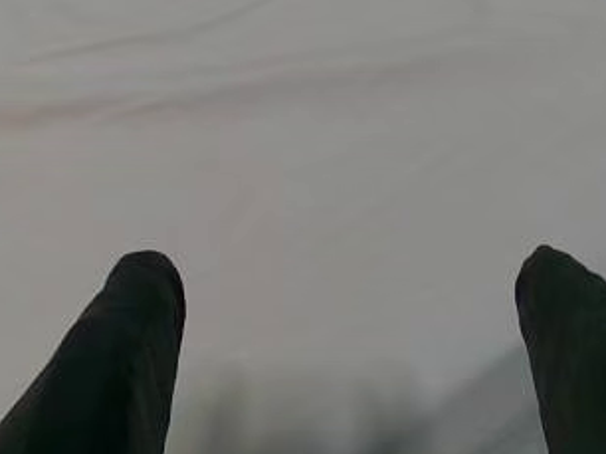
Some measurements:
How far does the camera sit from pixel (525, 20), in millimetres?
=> ~360 mm
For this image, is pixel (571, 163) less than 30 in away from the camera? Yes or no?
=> yes
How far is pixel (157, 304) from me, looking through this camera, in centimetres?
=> ~9.5 cm
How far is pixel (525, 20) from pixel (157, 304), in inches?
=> ~12.1 in
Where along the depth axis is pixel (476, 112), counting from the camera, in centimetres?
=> ~34.4 cm
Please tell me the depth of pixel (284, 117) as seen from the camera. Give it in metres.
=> ~0.345 m
